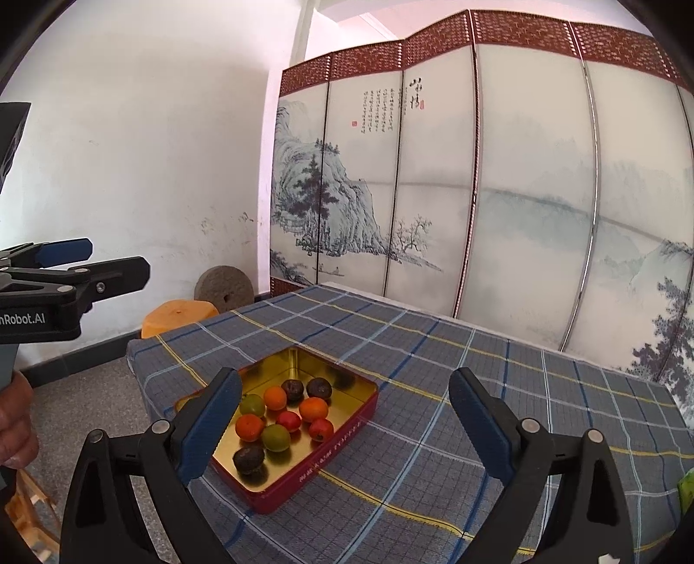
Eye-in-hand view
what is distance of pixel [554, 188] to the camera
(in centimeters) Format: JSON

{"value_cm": 67.8}

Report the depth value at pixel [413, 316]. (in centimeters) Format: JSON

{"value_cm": 73.0}

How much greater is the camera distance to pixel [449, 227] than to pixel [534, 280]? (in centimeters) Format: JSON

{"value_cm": 21.6}

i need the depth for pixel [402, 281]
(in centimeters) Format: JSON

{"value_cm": 132.1}

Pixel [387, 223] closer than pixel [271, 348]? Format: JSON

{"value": false}

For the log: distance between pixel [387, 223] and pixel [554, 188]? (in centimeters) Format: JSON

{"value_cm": 86.5}

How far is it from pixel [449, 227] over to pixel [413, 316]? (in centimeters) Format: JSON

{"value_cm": 51.4}

